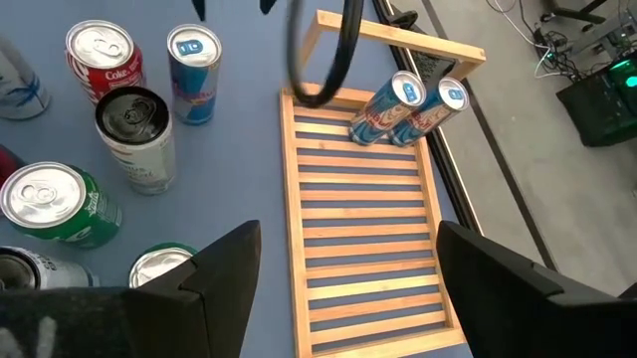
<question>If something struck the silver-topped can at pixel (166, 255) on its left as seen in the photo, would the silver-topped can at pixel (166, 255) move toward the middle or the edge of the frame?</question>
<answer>The middle.</answer>
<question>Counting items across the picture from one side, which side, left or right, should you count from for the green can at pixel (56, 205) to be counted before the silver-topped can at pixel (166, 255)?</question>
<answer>Left.</answer>
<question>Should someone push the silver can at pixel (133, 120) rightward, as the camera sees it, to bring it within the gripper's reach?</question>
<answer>Yes.</answer>
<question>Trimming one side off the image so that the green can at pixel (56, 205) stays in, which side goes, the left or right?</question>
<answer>Right.</answer>
